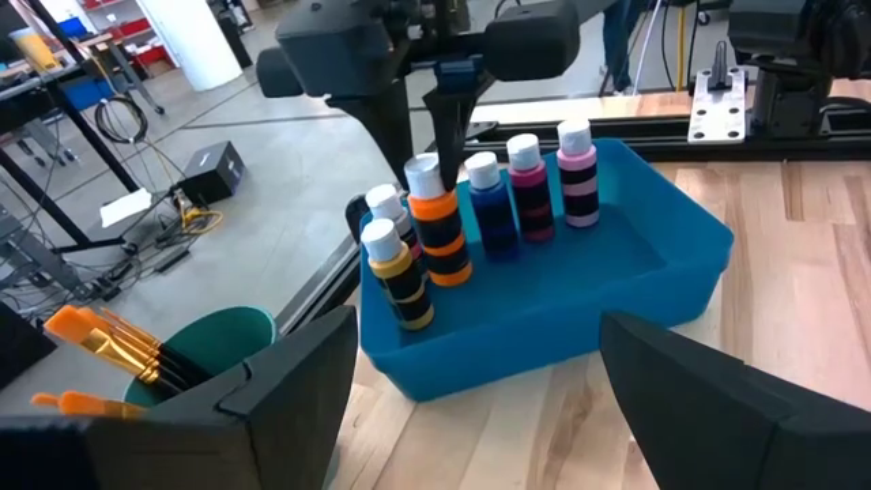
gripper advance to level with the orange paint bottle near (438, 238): 20.1 cm.
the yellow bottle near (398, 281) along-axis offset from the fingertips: 21.9 cm.
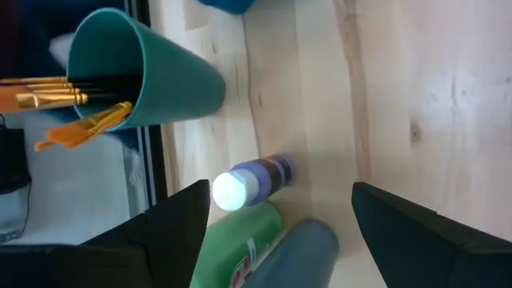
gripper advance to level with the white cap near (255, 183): 6.7 cm.
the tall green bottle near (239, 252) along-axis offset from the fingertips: 5.4 cm.
